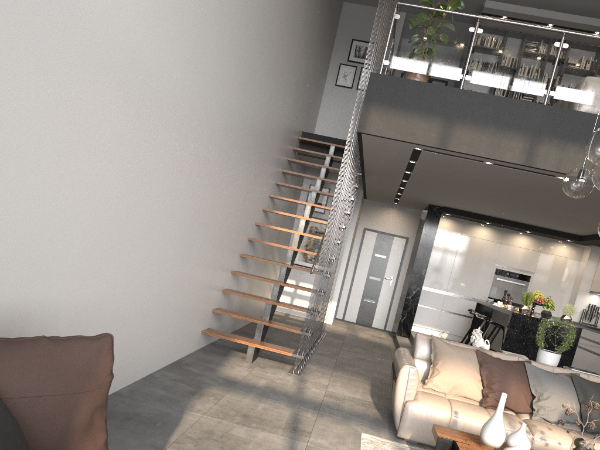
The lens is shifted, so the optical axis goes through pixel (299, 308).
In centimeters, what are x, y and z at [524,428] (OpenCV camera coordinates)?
(147, 79, 335)

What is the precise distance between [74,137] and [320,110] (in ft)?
25.8

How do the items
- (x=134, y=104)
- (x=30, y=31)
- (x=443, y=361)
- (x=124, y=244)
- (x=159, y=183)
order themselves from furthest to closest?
1. (x=443, y=361)
2. (x=159, y=183)
3. (x=124, y=244)
4. (x=134, y=104)
5. (x=30, y=31)

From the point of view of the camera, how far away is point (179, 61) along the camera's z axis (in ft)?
11.9

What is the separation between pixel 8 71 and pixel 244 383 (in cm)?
328

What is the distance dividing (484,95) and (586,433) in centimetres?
331

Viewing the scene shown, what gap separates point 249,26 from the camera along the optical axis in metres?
4.86

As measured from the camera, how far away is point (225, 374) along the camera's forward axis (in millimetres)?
5005

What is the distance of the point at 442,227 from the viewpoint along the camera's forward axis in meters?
9.81

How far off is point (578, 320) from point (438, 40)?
628 cm

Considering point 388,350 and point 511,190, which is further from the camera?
point 388,350

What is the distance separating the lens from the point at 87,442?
187cm

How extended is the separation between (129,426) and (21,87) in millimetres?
2053

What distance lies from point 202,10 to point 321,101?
6350 mm

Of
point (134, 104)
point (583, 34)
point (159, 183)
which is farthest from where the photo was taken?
point (583, 34)

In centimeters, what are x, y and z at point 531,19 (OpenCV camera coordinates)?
(373, -468, 828)

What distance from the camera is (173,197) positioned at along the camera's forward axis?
4084 mm

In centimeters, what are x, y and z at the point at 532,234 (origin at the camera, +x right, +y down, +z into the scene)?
(436, -138, 960)

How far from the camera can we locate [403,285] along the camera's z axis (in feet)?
36.2

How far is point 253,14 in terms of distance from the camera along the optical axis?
4882mm

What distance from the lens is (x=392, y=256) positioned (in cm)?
1102

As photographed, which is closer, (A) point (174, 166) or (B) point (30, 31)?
(B) point (30, 31)
